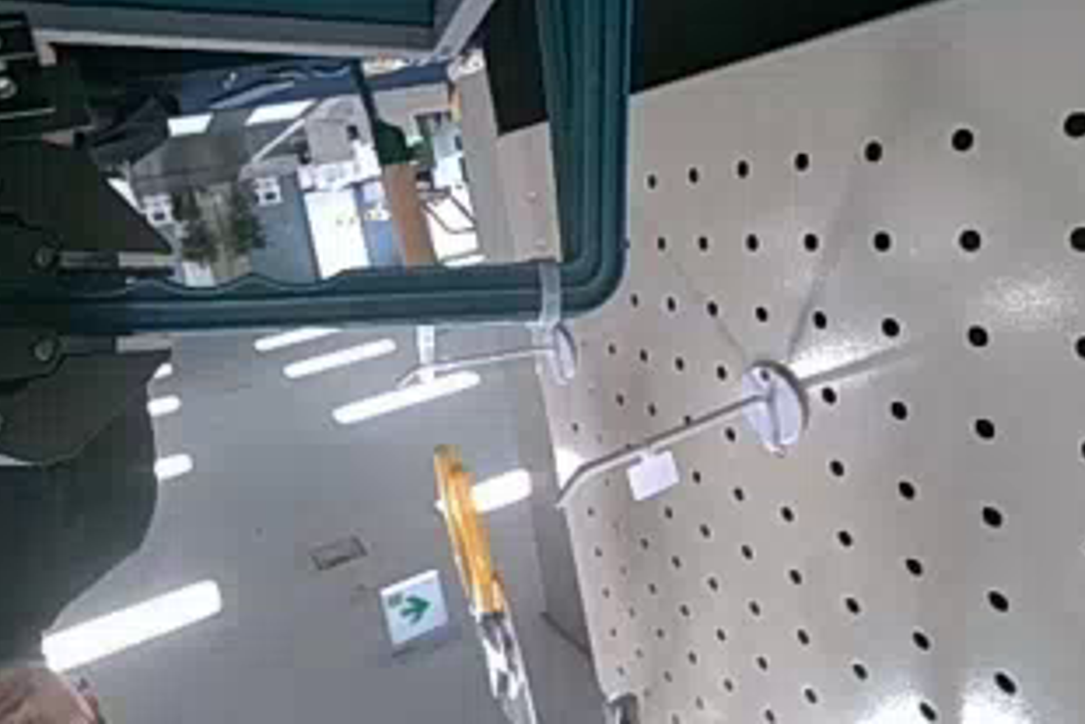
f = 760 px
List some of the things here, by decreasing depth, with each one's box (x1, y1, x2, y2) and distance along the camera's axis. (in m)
white ceiling light: [284, 339, 396, 378], 4.799 m
white ceiling light: [472, 469, 532, 514], 3.946 m
white ceiling light: [42, 581, 224, 672], 3.319 m
yellow handled tool: [434, 448, 508, 616], 0.433 m
metal pegboard hook: [556, 360, 808, 511], 0.301 m

